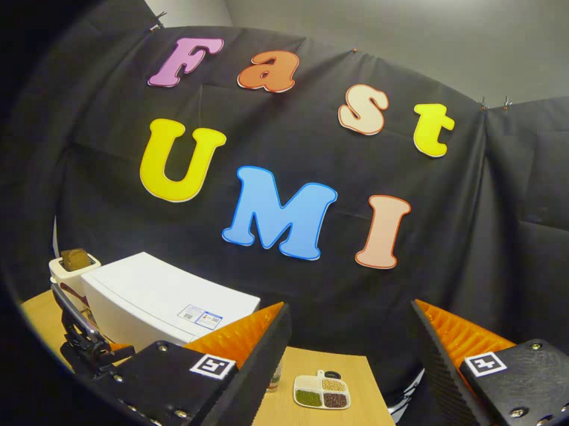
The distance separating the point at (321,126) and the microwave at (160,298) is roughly 0.723 m.
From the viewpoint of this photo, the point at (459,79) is 0.789 m away.
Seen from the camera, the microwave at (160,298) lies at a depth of 0.463 m.
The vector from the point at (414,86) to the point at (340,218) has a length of 0.706 m.
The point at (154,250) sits 0.732 m from the camera.
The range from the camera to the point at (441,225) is 0.704 m.
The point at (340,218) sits 0.712 m from the camera.
